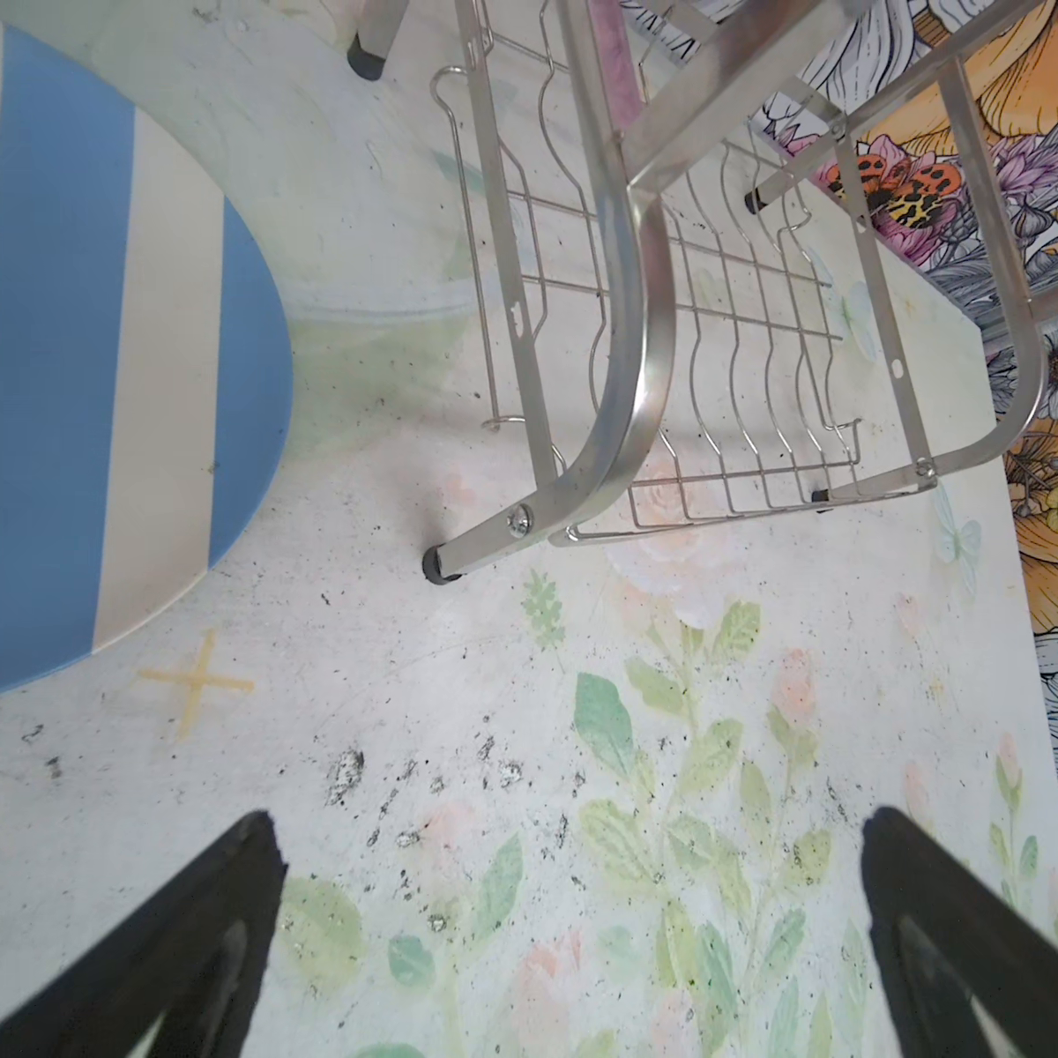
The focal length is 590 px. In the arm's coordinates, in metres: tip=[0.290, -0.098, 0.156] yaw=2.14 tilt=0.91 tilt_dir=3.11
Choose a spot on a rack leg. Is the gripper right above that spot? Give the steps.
Rack leg: at (363, 56)
Spot straight below the gripper: (330, 747)
Offset right in the picture ≈ -0.011 m (measured parallel to the ground, though from here the point appears right of the landing spot)
Offset up in the picture ≈ 0.286 m
Picture right, in the arm's axes = (cos(yaw), sin(yaw)) = (cos(2.14), sin(2.14)) = (-0.539, 0.842)
Picture up, in the arm's axes = (-sin(yaw), cos(yaw)) = (-0.842, -0.539)
Move = offset right · picture right + offset up · picture up = -0.011 · (-0.539, 0.842) + 0.286 · (-0.842, -0.539) = (-0.235, -0.163) m
Goal = tip + move = (0.290, -0.098) + (-0.235, -0.163) = (0.055, -0.261) m
Length of the move = √((-0.235)² + (-0.163)²) = 0.286 m
Lined up (within 0.02 m)? 0.286 ≥ 0.02, so no
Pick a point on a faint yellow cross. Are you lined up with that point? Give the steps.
Faint yellow cross: at (193, 681)
Spot straight below the gripper: (330, 747)
Offset right in the picture ≈ -0.045 m
Offset up in the picture ≈ 0.023 m
Picture right, in the arm's axes = (cos(yaw), sin(yaw)) = (cos(2.14), sin(2.14)) = (-0.539, 0.842)
Picture up, in the arm's axes = (-sin(yaw), cos(yaw)) = (-0.842, -0.539)
Move = offset right · picture right + offset up · picture up = -0.045 · (-0.539, 0.842) + 0.023 · (-0.842, -0.539) = (0.005, -0.050) m
Goal = tip + move = (0.290, -0.098) + (0.005, -0.050) = (0.295, -0.148) m
Length of the move = √(0.005² + (-0.050)²) = 0.050 m
Lined up (within 0.02 m)? 0.050 ≥ 0.02, so no
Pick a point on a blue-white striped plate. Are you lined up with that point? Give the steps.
Blue-white striped plate: at (23, 343)
Spot straight below the gripper: (330, 747)
Offset right in the picture ≈ -0.102 m
Offset up in the picture ≈ 0.120 m
Picture right, in the arm's axes = (cos(yaw), sin(yaw)) = (cos(2.14), sin(2.14)) = (-0.539, 0.842)
Picture up, in the arm's axes = (-sin(yaw), cos(yaw)) = (-0.842, -0.539)
Move = offset right · picture right + offset up · picture up = -0.102 · (-0.539, 0.842) + 0.120 · (-0.842, -0.539) = (-0.046, -0.151) m
Goal = tip + move = (0.290, -0.098) + (-0.046, -0.151) = (0.244, -0.249) m
Length of the move = √((-0.046)² + (-0.151)²) = 0.158 m
Lined up (within 0.02 m)? 0.158 ≥ 0.02, so no
